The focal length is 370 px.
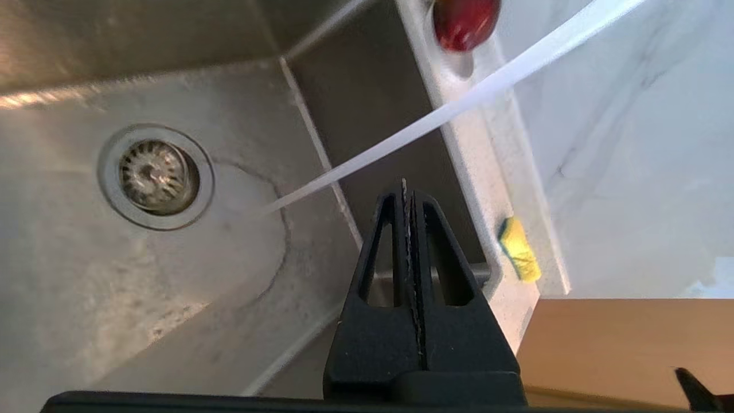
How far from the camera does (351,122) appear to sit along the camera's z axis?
1.884 feet

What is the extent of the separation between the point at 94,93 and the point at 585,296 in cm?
71.2

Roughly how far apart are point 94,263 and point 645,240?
0.668m

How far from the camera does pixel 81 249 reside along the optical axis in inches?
13.74

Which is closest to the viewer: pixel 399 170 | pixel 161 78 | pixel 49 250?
pixel 49 250

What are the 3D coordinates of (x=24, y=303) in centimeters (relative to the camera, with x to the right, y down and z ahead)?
(-29.0, 7.8, 31.2)

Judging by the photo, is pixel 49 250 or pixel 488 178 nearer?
pixel 49 250

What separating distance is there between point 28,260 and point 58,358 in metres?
0.088

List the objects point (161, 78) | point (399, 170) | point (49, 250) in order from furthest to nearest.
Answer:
point (399, 170)
point (161, 78)
point (49, 250)

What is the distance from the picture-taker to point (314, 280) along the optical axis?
0.555 m

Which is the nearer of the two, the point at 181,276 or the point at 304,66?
the point at 181,276

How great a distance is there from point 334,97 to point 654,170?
0.452 m

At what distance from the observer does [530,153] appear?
1.856 ft

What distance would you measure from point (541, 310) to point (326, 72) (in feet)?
1.759

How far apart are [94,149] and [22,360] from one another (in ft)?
0.650

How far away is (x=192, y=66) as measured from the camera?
0.441 meters

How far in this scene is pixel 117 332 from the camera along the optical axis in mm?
355

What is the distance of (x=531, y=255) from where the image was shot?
0.566m

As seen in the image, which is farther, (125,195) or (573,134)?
(573,134)

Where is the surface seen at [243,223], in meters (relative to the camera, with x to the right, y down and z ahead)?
(-0.162, 0.016, 0.485)

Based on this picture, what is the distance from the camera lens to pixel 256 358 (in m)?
0.457

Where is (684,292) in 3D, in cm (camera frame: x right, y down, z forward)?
(43.6, 11.3, 50.7)

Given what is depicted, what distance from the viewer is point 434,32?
488 mm
